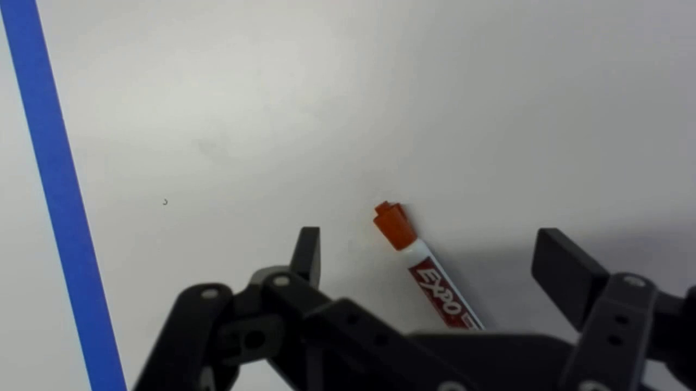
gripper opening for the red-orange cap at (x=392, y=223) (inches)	0.7
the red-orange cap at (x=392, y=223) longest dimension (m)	0.029
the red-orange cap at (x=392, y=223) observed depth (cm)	22.8
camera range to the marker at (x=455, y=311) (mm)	229
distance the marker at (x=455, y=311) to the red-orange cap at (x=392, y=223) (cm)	6.2
